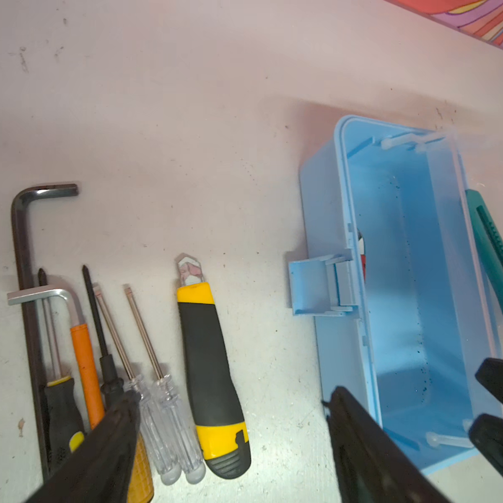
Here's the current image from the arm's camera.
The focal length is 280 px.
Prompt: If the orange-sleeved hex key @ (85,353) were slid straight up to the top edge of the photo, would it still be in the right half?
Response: no

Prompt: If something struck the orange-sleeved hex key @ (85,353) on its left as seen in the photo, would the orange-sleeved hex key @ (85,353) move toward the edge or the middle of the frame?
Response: the middle

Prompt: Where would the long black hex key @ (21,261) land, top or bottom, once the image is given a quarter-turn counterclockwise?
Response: bottom

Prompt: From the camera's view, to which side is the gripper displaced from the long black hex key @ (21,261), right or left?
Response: right

